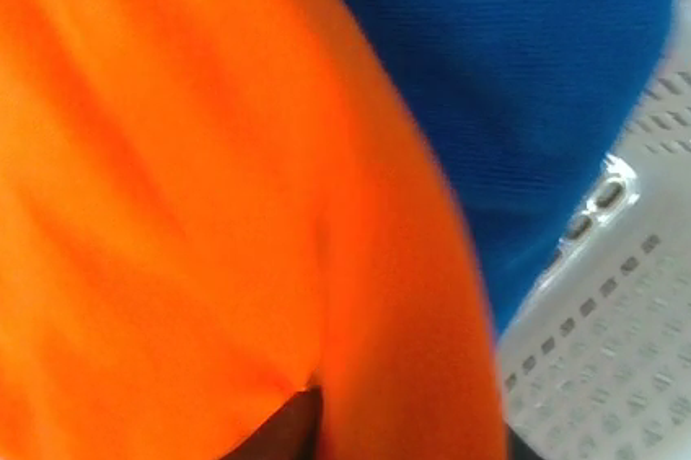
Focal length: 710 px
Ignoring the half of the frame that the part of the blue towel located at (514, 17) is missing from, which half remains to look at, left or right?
right

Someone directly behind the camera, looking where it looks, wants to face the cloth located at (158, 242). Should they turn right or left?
left

